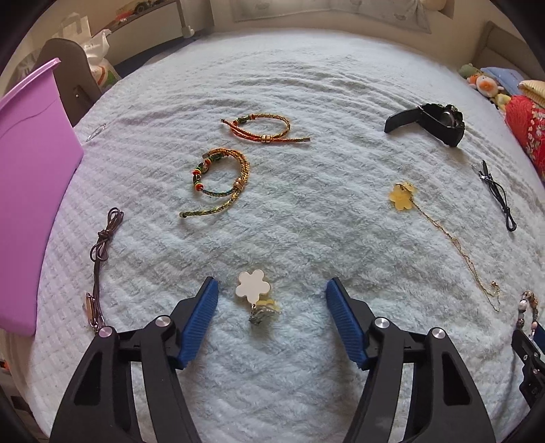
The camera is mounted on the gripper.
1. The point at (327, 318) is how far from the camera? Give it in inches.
Approximately 4.1 inches
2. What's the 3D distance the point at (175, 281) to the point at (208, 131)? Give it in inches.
Approximately 6.1 inches
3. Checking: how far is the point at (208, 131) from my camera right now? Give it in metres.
Approximately 0.196 metres
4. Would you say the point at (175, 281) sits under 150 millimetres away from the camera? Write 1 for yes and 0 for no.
1
